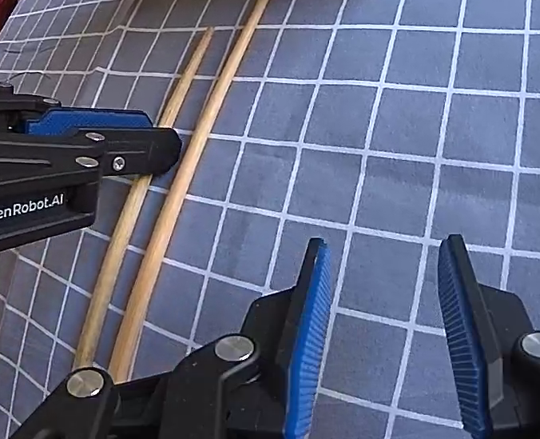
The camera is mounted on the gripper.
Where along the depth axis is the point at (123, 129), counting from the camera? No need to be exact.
18 cm.
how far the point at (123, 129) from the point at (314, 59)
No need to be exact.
8 cm.
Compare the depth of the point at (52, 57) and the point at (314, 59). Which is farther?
The point at (52, 57).
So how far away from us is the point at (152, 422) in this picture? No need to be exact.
7 cm.
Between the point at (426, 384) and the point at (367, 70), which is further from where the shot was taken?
The point at (367, 70).
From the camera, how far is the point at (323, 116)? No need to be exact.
18 cm.
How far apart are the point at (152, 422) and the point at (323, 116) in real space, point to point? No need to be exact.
13 cm.
